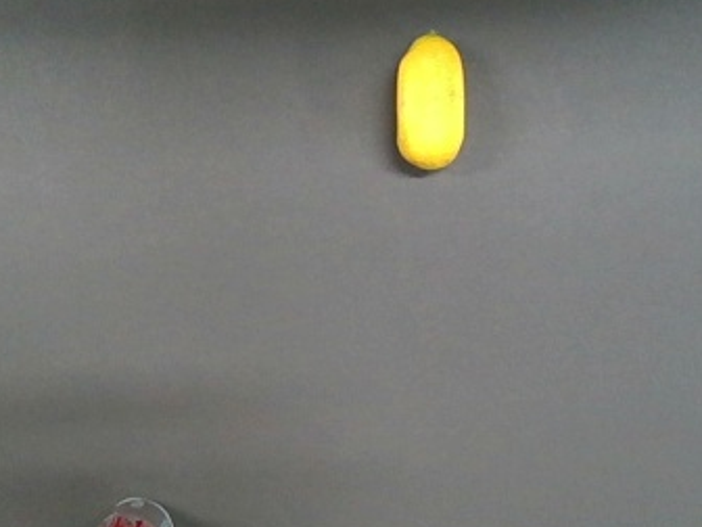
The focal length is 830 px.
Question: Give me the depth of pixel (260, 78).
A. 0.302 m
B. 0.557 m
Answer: B.

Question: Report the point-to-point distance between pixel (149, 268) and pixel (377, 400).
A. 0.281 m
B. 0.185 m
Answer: B.

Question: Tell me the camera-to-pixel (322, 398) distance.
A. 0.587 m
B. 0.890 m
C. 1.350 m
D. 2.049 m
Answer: A.

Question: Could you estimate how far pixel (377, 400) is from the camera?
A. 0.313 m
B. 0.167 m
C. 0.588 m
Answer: C.

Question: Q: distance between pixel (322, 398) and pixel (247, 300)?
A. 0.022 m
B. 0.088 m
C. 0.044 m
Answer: B.

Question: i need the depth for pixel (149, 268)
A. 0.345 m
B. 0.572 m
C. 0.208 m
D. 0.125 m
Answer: B.

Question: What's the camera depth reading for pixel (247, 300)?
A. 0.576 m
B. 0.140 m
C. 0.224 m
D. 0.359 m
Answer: A.

